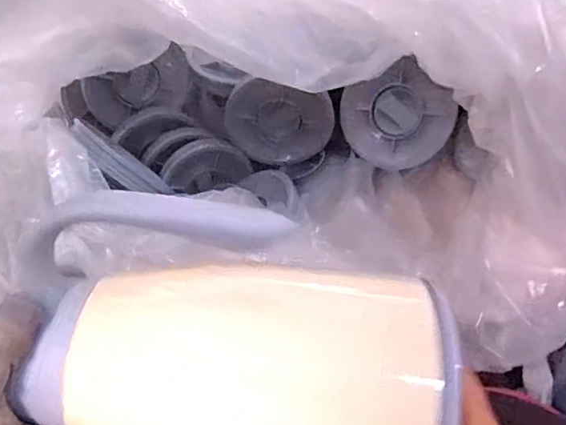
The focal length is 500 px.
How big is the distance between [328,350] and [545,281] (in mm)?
314

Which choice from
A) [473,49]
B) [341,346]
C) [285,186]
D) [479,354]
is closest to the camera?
[341,346]

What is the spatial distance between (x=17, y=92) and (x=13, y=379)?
0.33m

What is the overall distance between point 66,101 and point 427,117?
0.44 m

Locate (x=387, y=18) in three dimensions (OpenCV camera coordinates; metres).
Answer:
(0.088, -0.165, 0.455)

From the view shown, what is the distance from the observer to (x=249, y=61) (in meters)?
0.48

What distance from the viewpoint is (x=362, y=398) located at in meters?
0.26

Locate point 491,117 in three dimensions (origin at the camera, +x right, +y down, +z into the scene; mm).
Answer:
(186, -83, 474)

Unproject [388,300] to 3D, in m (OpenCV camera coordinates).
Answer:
(0.054, 0.046, 0.258)

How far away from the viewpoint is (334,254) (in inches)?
19.70

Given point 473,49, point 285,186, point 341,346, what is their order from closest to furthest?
1. point 341,346
2. point 473,49
3. point 285,186

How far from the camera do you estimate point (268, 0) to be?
45.3 centimetres

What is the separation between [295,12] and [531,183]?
0.858ft

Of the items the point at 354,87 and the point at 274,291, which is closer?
the point at 274,291

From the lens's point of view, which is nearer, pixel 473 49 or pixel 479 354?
pixel 473 49

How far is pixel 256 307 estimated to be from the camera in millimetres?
272

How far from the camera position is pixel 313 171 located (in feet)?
2.16

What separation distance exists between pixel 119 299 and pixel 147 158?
435 millimetres

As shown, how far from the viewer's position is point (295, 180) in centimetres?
64.8

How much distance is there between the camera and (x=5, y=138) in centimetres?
47.2

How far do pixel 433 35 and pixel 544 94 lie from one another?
102 millimetres

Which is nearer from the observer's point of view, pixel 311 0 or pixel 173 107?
pixel 311 0

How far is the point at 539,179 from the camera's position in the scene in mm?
470
